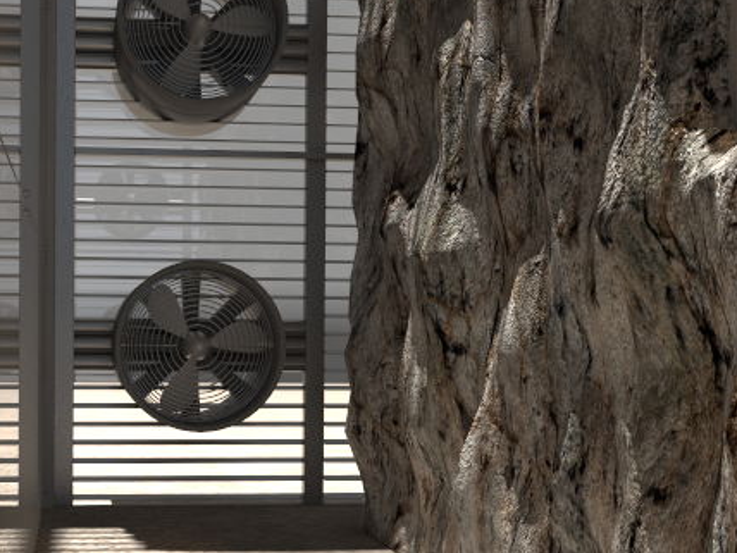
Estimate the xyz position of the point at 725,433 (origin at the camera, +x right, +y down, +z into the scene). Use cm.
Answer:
(132, 58, 572)

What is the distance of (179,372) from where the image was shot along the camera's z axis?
14.6m

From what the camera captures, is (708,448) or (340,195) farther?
(340,195)

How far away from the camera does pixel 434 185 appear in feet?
35.1

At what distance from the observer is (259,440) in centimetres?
1562

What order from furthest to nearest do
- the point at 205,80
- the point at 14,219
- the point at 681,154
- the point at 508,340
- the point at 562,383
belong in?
the point at 205,80 → the point at 508,340 → the point at 562,383 → the point at 14,219 → the point at 681,154

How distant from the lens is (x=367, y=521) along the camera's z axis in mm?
13359

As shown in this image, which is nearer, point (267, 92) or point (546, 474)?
point (546, 474)

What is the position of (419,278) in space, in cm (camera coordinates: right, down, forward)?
(34, 2, 1052)

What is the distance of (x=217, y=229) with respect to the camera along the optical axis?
15.7 m

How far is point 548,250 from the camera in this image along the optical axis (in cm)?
861

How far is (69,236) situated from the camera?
50.1 feet

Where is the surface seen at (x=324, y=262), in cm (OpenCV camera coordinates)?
(-46, -14, 1575)

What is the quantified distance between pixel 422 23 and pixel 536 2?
2930 millimetres

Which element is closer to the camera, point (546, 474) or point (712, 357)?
point (712, 357)

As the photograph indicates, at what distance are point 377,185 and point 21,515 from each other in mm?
5921

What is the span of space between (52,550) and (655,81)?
723cm

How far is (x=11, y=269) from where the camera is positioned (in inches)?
280

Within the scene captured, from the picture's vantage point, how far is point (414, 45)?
11.8 metres

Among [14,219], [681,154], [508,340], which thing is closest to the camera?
[681,154]

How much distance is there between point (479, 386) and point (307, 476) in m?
6.07

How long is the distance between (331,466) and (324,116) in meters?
3.61

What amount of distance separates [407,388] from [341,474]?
4.58 meters
